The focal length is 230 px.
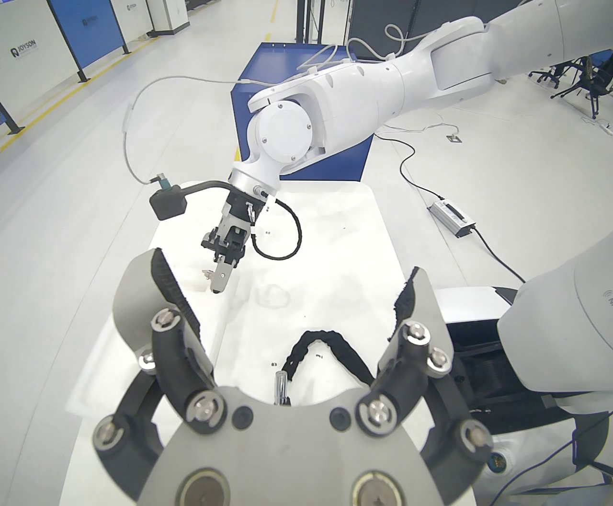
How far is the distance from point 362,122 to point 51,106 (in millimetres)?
4103

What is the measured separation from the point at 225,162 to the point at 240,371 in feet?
5.88

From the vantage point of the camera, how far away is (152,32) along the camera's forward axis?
4307mm

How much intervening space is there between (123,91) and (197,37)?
273.1 centimetres

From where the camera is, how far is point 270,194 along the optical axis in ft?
1.12

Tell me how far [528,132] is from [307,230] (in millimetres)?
3564

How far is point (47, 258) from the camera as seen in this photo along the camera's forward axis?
1.27 m

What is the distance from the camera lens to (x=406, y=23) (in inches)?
118.67

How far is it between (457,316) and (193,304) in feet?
2.56

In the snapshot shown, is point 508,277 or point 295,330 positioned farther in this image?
point 508,277

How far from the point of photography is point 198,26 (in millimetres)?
4728

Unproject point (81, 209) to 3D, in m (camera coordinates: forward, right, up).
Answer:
(1.495, -1.459, 0.328)

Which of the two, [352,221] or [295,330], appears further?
[352,221]

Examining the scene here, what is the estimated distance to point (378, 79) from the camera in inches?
11.02

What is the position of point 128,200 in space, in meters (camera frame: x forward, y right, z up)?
(1.554, -1.150, 0.399)

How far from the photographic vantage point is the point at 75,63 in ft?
9.23

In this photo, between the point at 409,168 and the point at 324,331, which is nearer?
the point at 324,331

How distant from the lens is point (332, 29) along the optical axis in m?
3.64

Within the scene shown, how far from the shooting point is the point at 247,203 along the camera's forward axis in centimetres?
33.4

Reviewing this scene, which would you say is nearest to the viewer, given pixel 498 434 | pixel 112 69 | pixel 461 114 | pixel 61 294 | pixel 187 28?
pixel 498 434

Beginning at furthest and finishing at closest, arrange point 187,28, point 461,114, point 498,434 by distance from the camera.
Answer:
point 187,28, point 461,114, point 498,434

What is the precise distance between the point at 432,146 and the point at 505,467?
2413 millimetres

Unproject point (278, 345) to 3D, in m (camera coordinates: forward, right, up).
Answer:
(0.420, -0.028, -0.162)
